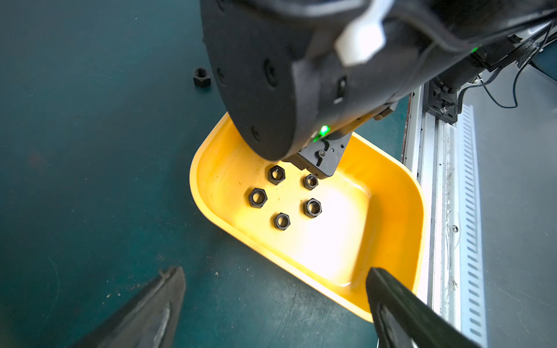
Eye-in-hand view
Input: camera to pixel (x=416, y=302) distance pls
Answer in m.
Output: 0.071 meters.
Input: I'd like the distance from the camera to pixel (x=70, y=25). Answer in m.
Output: 0.269 meters.
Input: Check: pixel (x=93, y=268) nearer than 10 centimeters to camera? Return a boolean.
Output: False
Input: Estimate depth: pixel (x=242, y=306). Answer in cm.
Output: 20.1 centimeters.
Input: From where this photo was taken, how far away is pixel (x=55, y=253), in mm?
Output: 182 millimeters.
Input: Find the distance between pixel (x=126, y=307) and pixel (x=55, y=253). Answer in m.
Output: 0.196 meters.
